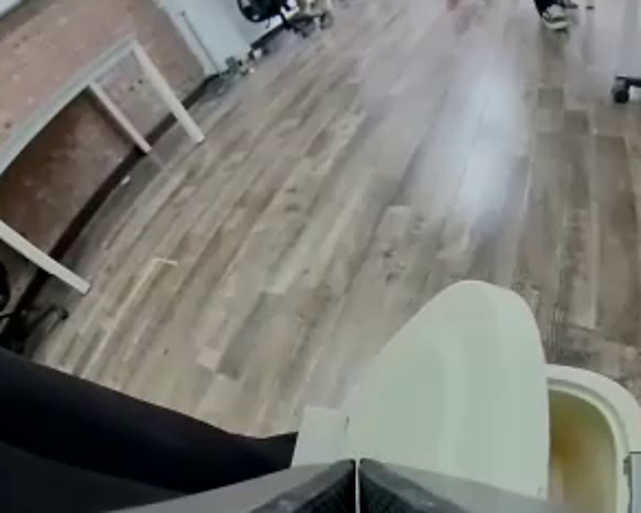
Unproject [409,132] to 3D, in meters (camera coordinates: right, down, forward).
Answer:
(0.333, -0.485, 1.229)

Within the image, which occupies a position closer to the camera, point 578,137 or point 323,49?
point 578,137

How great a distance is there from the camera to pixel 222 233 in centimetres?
130.5

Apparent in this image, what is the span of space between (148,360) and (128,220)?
3.522ft

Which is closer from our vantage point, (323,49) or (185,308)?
(185,308)

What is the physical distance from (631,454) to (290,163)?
1424mm

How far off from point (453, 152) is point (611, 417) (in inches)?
40.24

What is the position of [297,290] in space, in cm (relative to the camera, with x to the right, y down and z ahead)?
(-6.8, 9.9, 96.4)

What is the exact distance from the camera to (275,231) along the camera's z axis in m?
1.174

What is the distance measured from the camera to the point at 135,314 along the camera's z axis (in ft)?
4.073

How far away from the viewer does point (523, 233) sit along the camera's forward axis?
76.7 centimetres

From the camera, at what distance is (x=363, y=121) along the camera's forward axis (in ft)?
4.625

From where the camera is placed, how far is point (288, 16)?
292.4 cm

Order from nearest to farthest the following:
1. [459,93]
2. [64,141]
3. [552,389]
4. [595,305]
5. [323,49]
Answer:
[552,389] < [595,305] < [459,93] < [64,141] < [323,49]

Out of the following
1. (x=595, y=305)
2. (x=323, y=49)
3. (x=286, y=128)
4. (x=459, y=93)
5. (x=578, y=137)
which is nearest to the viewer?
(x=595, y=305)

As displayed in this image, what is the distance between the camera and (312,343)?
0.832 meters

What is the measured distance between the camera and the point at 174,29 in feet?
8.013

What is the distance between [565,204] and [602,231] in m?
0.127

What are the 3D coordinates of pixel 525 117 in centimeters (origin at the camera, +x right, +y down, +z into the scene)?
(72.2, -52.6, 104.0)

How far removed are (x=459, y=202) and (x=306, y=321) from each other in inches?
21.93

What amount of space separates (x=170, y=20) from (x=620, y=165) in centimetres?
313.7

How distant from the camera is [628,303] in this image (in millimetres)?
545

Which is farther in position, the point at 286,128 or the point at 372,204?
the point at 286,128
